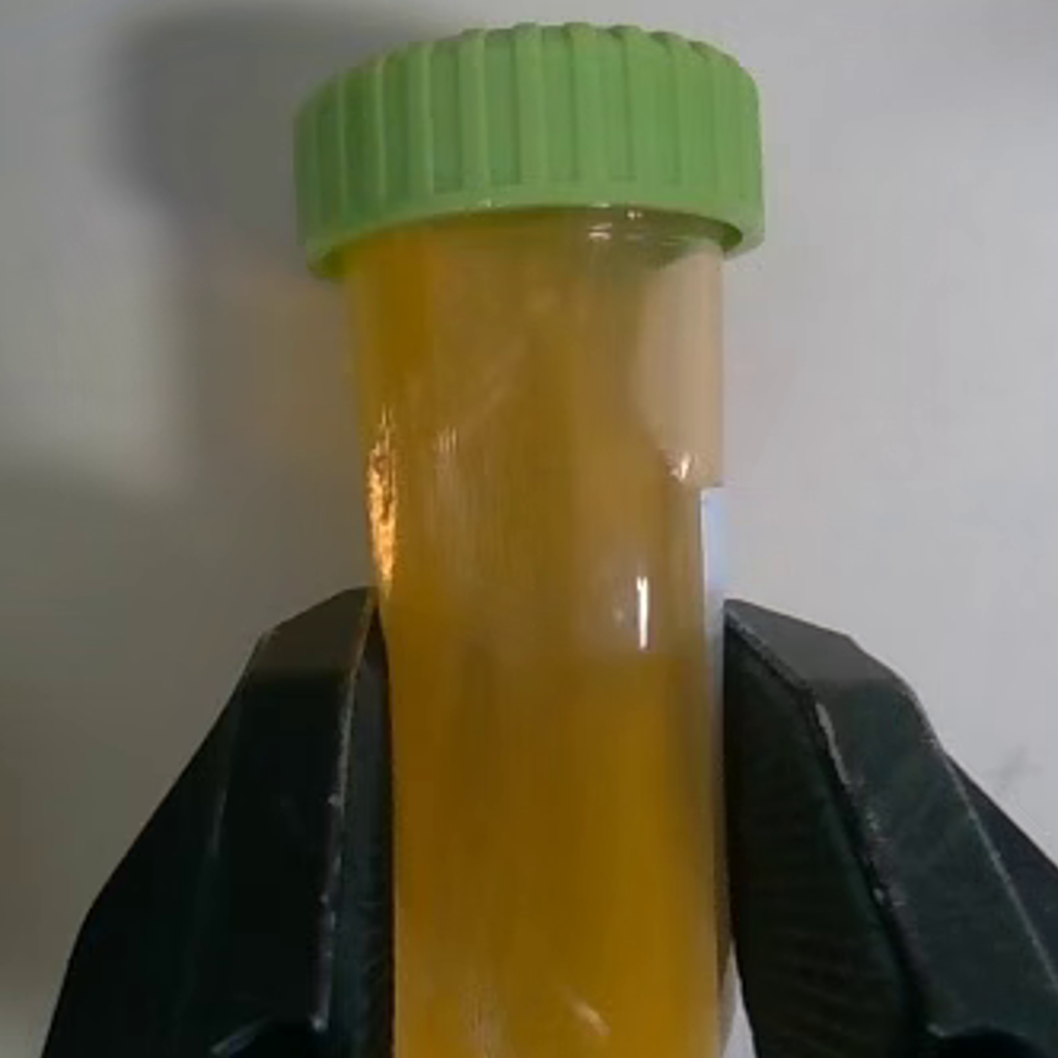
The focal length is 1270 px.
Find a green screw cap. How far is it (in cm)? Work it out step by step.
Position in the image: (508, 119)
Edges: (298, 154), (756, 130)
Apparent size = √((756 − 298)² + (154 − 130)²) = 459 px
Real size ≈ 3.2 cm
Distance from the camera = focal length × real size ÷ apparent size = 1270 × 3.2 ÷ 459 = 8.9 cm
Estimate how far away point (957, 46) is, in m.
0.112
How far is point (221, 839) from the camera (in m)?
0.068
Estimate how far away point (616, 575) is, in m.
0.085
